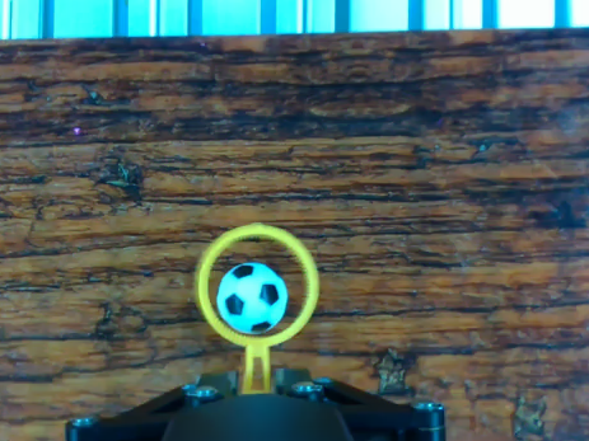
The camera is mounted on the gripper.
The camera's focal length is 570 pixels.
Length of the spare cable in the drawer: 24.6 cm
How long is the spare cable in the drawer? 24.6 cm
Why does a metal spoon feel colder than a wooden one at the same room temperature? Metal conducts heat away from your hand faster than wood does.
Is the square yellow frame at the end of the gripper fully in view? It's round, not square, and its loop is fully in view.
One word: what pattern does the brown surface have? Woodgrain
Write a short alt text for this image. A yellow ring attached to a gripper surrounds a small toy ball on a brown surface.
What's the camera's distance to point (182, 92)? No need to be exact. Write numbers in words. thirty-one centimetres
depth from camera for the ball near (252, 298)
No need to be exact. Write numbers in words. twenty-seven centimetres
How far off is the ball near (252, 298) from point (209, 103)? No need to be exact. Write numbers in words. eleven centimetres
